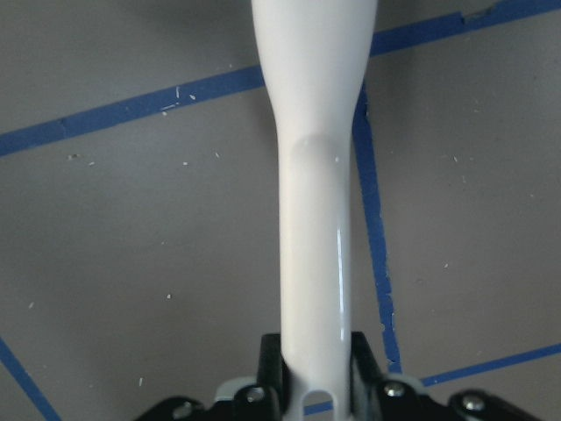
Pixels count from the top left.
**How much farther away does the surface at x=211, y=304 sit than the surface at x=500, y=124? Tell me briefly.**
The surface at x=211, y=304 is farther by 34 mm.

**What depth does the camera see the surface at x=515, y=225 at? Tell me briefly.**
Around 246 mm.

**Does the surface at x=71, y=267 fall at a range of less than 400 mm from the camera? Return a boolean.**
True

